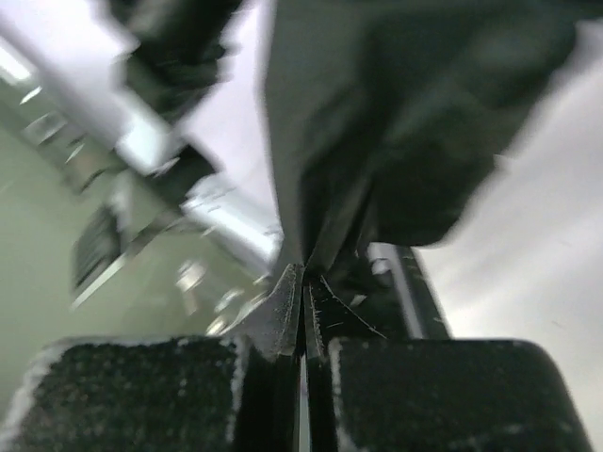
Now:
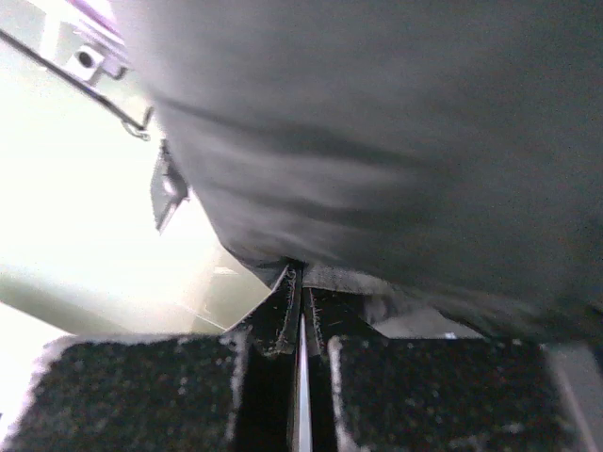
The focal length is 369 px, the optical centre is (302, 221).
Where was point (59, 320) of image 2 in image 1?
out of view
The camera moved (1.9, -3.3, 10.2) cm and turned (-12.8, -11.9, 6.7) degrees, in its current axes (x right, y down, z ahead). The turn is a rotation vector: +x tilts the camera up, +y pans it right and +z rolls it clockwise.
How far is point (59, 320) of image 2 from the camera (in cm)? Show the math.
In image 1: out of view, so can't triangulate
Depth: about 171.0 cm
